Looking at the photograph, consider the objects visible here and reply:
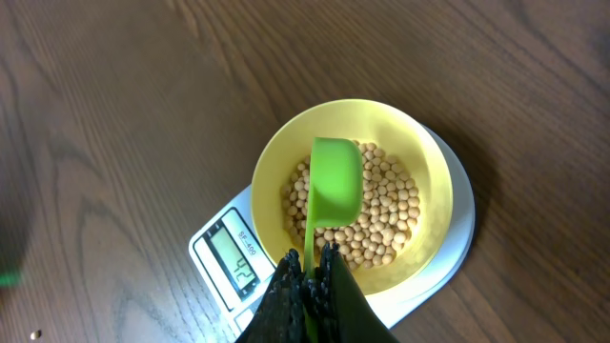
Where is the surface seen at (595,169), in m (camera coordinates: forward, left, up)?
(0.224, -0.214, 0.000)

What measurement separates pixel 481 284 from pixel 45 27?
608 mm

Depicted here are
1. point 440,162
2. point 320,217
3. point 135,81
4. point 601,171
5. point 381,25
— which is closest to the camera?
point 320,217

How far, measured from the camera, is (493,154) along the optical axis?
9.61 inches

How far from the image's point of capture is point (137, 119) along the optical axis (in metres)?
0.35

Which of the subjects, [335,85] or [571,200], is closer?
[571,200]

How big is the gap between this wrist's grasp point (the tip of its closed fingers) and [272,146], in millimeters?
121

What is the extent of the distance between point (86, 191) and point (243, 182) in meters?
0.19

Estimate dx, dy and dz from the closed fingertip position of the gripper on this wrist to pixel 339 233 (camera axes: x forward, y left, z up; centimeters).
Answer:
(11.2, -2.5, -0.8)

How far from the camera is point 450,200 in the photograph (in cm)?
16.3

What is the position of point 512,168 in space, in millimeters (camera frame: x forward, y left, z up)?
(238, -163, 1)

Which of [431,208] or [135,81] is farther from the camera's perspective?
[135,81]

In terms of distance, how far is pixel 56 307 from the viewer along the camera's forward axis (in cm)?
31.0

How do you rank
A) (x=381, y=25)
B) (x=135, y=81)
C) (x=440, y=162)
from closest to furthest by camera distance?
(x=440, y=162)
(x=381, y=25)
(x=135, y=81)

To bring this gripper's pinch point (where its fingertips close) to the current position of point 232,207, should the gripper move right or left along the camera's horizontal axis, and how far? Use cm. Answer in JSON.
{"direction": "left", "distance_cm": 6.0}

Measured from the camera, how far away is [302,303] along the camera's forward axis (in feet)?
0.23

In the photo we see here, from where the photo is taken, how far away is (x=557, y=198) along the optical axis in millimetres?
225

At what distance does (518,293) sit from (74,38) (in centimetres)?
56.3

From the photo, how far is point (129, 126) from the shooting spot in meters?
0.35

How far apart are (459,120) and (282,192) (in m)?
0.16

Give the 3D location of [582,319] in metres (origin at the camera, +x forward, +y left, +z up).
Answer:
(0.204, -0.187, -0.100)

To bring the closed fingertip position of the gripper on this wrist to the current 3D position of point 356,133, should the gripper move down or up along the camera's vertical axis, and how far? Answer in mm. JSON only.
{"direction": "up", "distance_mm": 60}

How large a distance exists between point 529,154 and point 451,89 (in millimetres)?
80

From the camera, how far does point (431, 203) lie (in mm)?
190

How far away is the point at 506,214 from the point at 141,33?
434mm

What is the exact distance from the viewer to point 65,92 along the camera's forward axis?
38.9 cm
